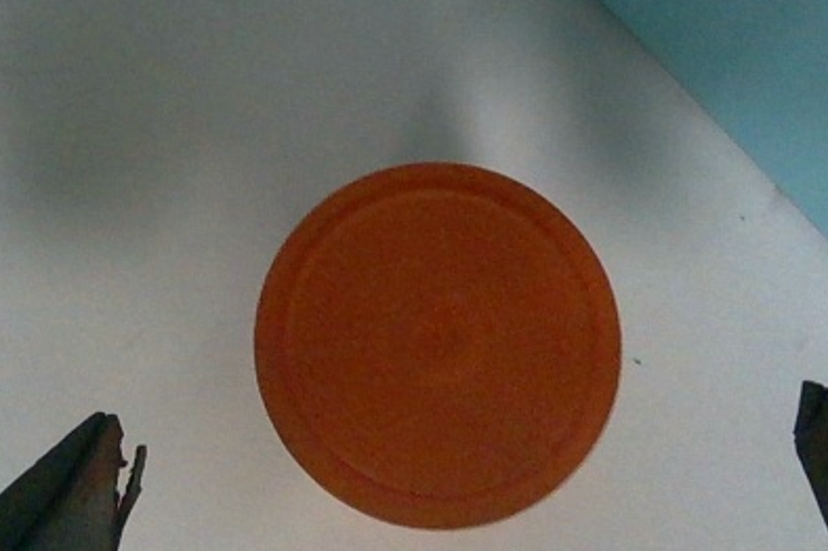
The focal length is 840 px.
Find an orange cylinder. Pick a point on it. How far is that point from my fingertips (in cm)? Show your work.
Where the fingertips would meet: pixel (424, 421), depth ≈ 10.0 cm
Orange cylinder: pixel (440, 341), depth ≈ 10.3 cm
Forward = object depth − fingertip depth = 10.3 − 10.0 = 0.3 cm
Right of the fingertips ≈ 0.2 cm
Down from the fingertips ≈ -0.9 cm
Straight-line distance = √(forward² + right² + down²) = √(0.3² + 0.2² + (-0.9)²) = 1.0 cm
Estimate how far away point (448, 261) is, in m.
0.11
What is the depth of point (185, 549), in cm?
17.4
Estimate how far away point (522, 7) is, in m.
0.20
